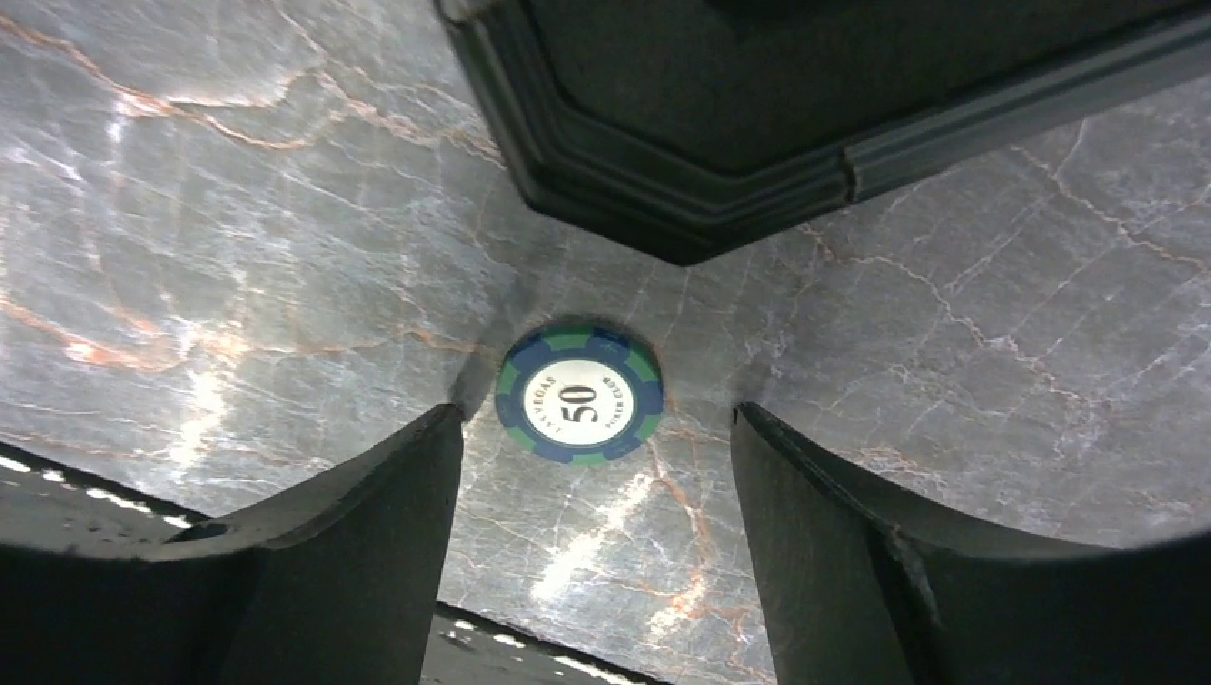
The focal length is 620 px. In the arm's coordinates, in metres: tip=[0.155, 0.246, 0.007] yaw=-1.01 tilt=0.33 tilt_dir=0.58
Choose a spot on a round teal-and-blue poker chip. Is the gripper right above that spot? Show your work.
Round teal-and-blue poker chip: pixel (577, 381)
Where the gripper would land: (595, 413)
Error right in the image ≈ -0.004 m
Error up in the image ≈ 0.011 m
Image right, in the arm's axes = (cos(yaw), sin(yaw)) = (cos(-1.01), sin(-1.01)) = (0.532, -0.847)
Image up, in the arm's axes = (-sin(yaw), cos(yaw)) = (0.847, 0.532)
Move = error right × image right + error up × image up = -0.004 × (0.532, -0.847) + 0.011 × (0.847, 0.532) = (0.007, 0.009) m
New position = tip + move = (0.155, 0.246) + (0.007, 0.009) = (0.162, 0.255) m
Length of the move = √(0.007² + 0.009²) = 0.011 m
Lined up (within 0.02 m)? 0.011 < 0.02, so yes
